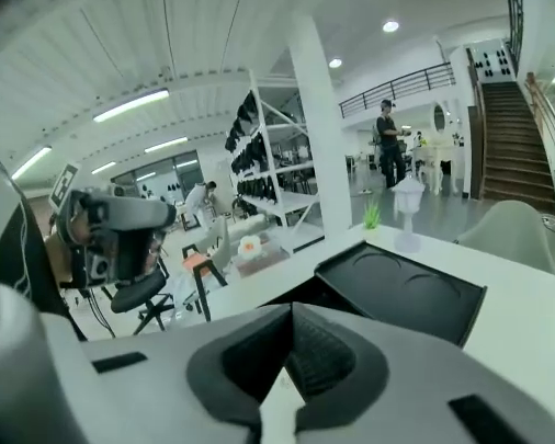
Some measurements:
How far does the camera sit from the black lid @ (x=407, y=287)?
Around 0.18 meters.
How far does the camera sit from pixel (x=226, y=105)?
Around 3.46 meters.
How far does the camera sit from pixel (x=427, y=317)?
Around 0.13 meters.
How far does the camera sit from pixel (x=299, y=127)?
Around 1.51 meters.
